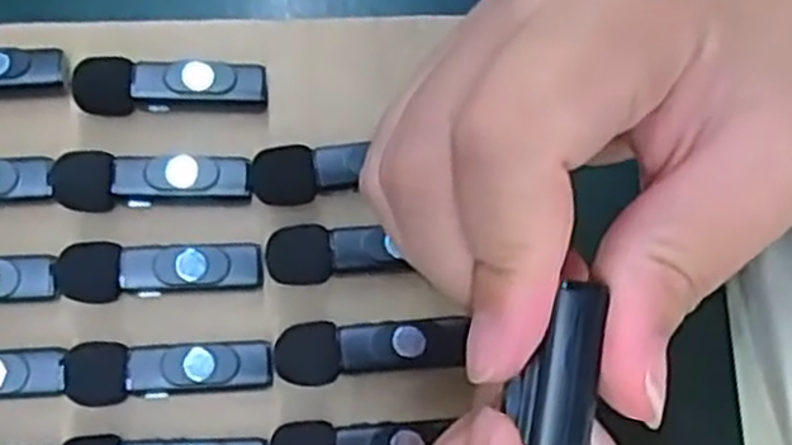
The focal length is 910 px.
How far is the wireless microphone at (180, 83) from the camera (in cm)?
31.3
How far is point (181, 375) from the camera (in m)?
0.281
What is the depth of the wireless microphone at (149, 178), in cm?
30.2
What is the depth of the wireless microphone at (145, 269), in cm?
29.7
